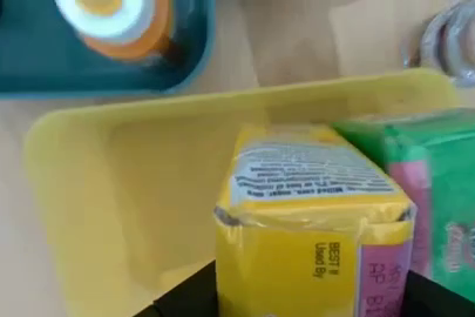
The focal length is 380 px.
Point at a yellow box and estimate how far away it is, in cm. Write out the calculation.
Position in the image: (314, 215)
Opposite edges: (217, 274), (405, 274)
Apparent size = 405 − 217 = 188 px
True size ≈ 3.8 cm
Depth = focal length × true size ÷ apparent size = 380 × 3.8 ÷ 188 = 7.7 cm
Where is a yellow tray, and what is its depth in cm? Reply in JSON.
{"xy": [127, 160], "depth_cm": 22.4}
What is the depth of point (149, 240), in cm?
23.7
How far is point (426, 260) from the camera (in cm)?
11.5
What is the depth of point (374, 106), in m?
0.222
